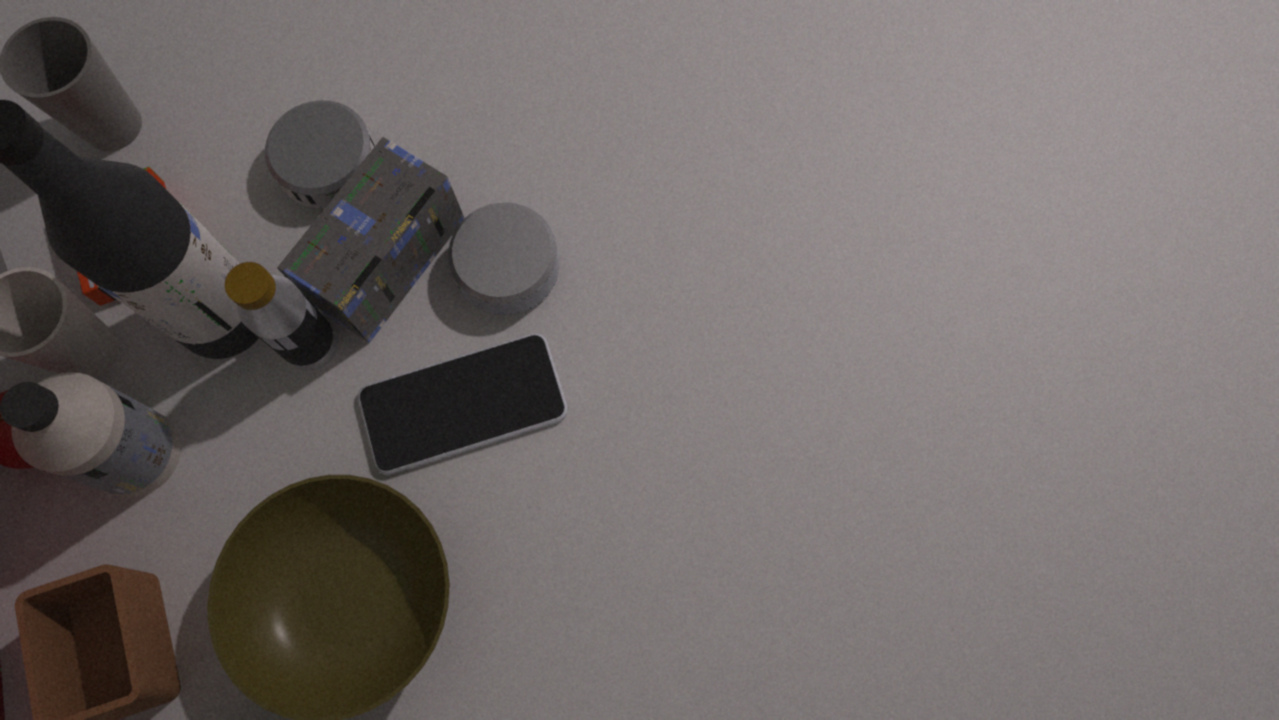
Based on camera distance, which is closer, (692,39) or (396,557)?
(396,557)

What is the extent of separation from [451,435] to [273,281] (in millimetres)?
177

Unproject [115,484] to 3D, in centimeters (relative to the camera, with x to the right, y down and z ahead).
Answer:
(-37.7, 9.0, 75.9)

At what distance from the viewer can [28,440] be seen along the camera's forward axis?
68.7 cm

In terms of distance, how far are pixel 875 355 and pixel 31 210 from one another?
0.700 meters

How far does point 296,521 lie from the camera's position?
0.773 m

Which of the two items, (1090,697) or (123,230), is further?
(1090,697)

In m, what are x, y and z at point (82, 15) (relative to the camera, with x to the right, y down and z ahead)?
(-0.489, -0.302, 0.926)

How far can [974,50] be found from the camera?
903 mm

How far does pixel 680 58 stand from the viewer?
0.905 metres

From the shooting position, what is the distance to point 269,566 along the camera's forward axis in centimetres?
76.9

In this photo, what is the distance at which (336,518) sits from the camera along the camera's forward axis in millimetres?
780

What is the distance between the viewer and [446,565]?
28.88 inches

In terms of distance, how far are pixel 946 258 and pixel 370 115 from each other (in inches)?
19.43

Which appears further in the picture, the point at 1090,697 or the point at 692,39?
the point at 692,39

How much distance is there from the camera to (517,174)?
2.872ft

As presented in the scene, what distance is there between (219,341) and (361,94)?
248mm
